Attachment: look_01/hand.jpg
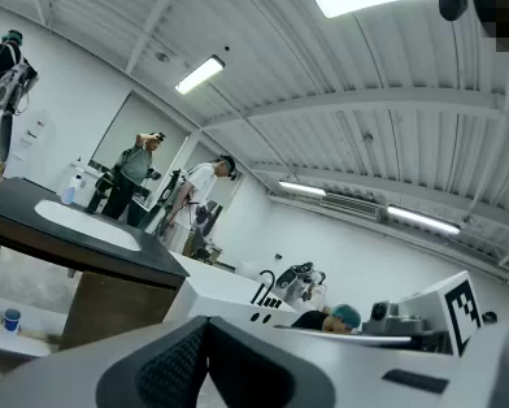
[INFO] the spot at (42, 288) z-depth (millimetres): 736
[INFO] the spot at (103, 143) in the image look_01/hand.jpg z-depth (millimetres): 2940
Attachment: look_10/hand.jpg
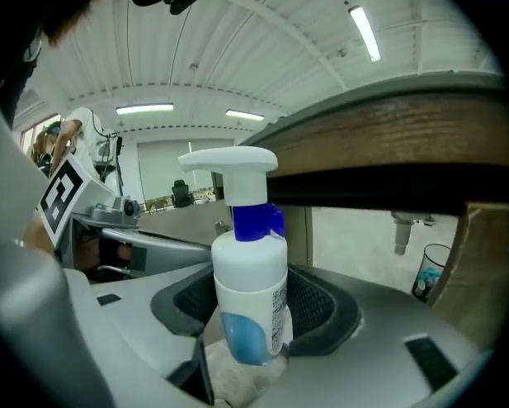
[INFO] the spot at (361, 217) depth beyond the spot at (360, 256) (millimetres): 700
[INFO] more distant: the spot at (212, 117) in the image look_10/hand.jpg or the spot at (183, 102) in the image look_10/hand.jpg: spot at (212, 117) in the image look_10/hand.jpg
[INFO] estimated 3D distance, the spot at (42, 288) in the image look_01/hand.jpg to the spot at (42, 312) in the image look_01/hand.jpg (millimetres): 547
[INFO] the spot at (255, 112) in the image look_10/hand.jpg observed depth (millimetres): 3303
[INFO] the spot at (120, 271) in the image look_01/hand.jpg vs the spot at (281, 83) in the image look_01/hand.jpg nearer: spot at (120, 271) in the image look_01/hand.jpg
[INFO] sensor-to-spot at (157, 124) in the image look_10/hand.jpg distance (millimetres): 2655
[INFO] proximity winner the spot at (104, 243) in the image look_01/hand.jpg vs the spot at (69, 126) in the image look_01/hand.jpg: spot at (104, 243) in the image look_01/hand.jpg
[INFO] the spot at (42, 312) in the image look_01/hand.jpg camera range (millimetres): 460
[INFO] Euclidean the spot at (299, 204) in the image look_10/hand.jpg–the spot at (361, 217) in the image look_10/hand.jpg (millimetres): 2062
